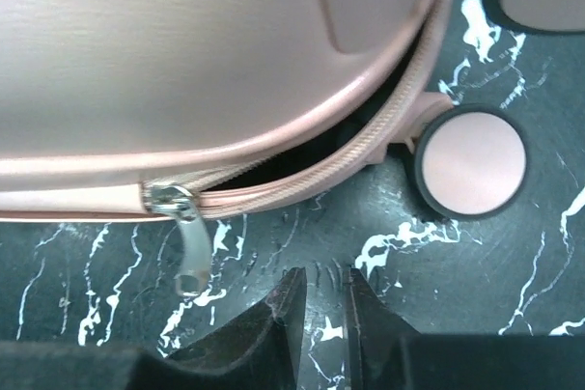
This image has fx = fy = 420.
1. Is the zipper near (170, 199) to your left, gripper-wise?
Yes
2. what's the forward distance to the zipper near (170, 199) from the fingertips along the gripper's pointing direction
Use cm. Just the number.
0.8
